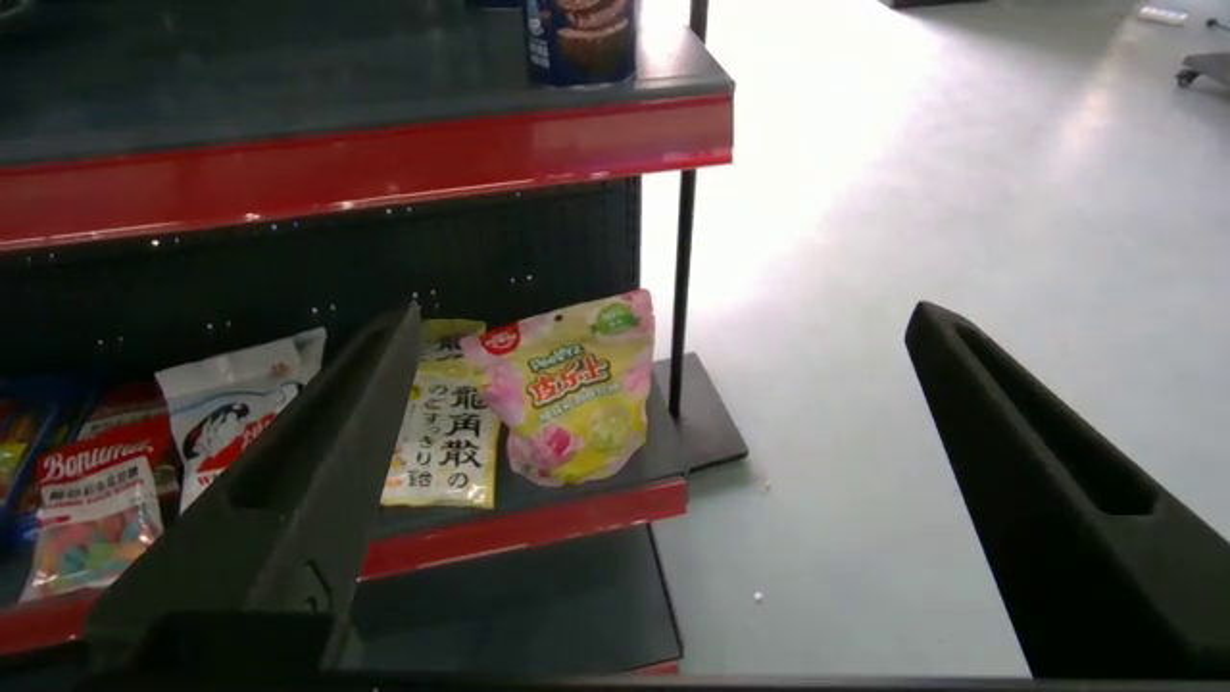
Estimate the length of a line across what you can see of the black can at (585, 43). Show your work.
Real span ≈ 6.0 cm
Edges: (527, 43), (635, 43)
Span in the image = 635 - 527 = 108 px
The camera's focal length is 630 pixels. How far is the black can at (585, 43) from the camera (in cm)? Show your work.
Depth = focal length × real span / span in the image = 630 × 6.0 / 108 = 35.0 cm
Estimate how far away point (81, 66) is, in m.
0.409
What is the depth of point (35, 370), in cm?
75.3
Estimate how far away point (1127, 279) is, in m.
1.909
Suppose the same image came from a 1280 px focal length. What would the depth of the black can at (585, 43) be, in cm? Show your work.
Depth = focal length × real span / span in the image = 1280 × 6.0 / 108 = 71.1 cm
